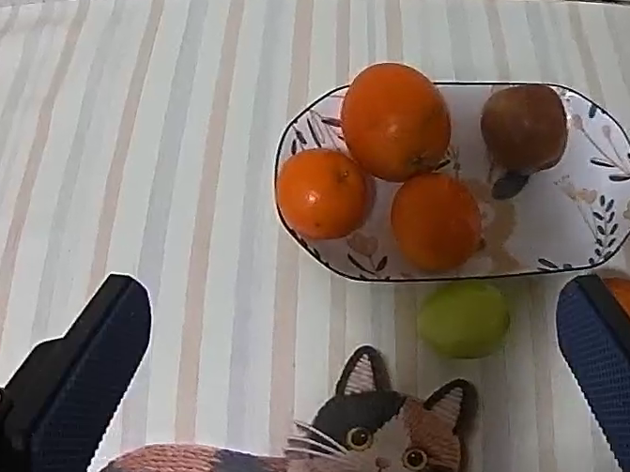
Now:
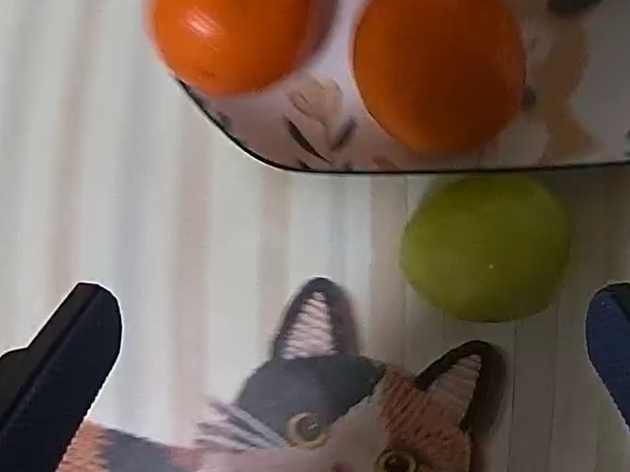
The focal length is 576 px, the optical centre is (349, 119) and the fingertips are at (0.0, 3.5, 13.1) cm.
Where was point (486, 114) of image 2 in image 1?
[461, 251]
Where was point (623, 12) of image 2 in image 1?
[536, 193]
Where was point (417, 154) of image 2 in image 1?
[425, 271]
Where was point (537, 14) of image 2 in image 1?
[486, 197]
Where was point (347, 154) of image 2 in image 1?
[385, 272]
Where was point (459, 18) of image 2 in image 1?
[449, 199]
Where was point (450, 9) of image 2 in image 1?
[444, 195]
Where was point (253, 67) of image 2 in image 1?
[341, 224]
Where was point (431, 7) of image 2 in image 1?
[435, 195]
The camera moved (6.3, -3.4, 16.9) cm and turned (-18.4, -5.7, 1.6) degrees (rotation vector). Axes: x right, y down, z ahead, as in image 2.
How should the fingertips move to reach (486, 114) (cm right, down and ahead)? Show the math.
Match in image 1: (461, 251)
Lens distortion: too large to triangulate
Depth by eye ≈ 18.5 cm
Right of the camera = (x − centre x) × depth / focal length = (486 − 349) × 18.5 / 576 = 4.4 cm
Down from the camera = (y − centre y) × depth / focal length = (114 − 119) × 18.5 / 576 = -0.2 cm
Offset = (right, down, depth) − fingertips = (4.4, -0.2, 18.5) − (0.0, 3.5, 13.1) = (4.4, -3.7, 5.4) cm
Is that point where the fingertips would close? no
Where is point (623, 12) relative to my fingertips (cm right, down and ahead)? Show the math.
Match in image 1: (536, 193)
Lens distortion: too large to triangulate
Depth by eye ≈ 22.5 cm
Right of the camera ≈ 11.8 cm
Down from the camera ≈ -4.6 cm
Offset = (right, down, depth) − fingertips = (11.8, -4.6, 22.5) − (0.0, 3.5, 13.1) = (11.8, -8.1, 9.4) cm
Is that point where the fingertips would close? no
